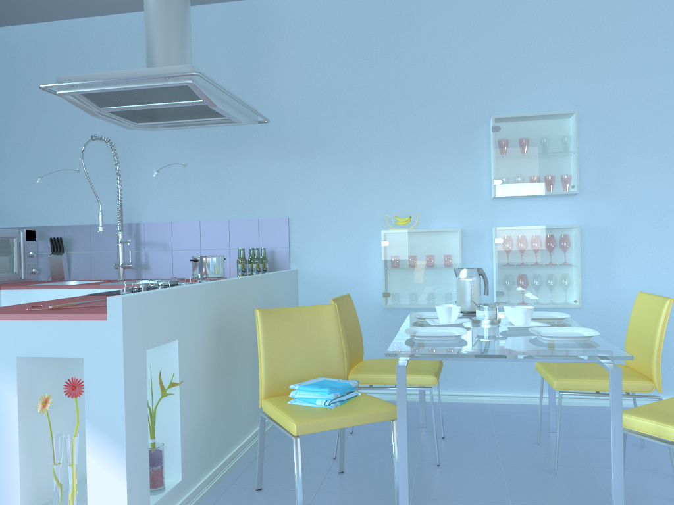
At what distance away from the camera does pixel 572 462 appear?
96.7 inches

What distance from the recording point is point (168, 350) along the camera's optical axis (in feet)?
6.69

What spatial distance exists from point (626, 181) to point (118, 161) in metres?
3.04

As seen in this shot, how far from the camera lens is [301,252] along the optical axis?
11.9 ft

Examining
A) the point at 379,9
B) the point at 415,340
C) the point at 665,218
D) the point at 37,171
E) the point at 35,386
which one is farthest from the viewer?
the point at 37,171

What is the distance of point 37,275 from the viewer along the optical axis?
397 centimetres

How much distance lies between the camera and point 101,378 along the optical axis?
1710mm

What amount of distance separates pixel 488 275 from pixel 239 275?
1458 millimetres

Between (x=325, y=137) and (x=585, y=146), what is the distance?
4.94 ft

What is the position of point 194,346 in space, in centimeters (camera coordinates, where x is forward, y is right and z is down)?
(216, -53, 35)

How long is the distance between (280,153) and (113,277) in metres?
1.39

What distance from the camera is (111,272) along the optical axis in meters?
3.86

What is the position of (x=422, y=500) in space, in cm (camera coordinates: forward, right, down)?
(213, 31, 90)

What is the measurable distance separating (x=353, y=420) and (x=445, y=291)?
1.53 meters

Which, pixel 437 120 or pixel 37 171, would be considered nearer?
pixel 437 120

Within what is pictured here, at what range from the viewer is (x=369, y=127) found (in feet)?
11.6

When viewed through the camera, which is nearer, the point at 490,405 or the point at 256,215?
the point at 490,405

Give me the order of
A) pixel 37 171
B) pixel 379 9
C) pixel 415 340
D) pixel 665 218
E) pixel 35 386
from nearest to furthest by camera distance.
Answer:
1. pixel 35 386
2. pixel 415 340
3. pixel 665 218
4. pixel 379 9
5. pixel 37 171

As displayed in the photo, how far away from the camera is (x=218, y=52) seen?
3711 millimetres

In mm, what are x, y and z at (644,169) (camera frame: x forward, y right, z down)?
(3236, 1703, -462)

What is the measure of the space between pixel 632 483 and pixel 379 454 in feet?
3.32

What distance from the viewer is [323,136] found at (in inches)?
141

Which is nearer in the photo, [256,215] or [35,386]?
[35,386]
